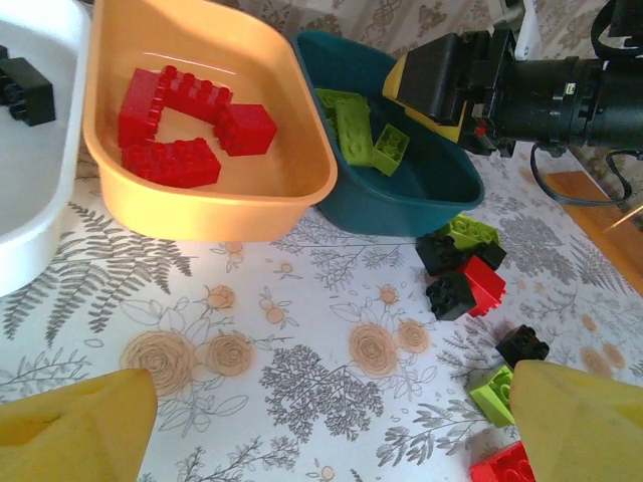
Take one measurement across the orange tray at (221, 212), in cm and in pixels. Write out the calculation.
True size ≈ 16.7 cm
Edge pixels: (83, 121), (320, 121)
Size in pixels = 320 - 83 = 237 px
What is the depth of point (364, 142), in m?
0.419
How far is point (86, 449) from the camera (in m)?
0.070
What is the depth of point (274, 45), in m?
0.379
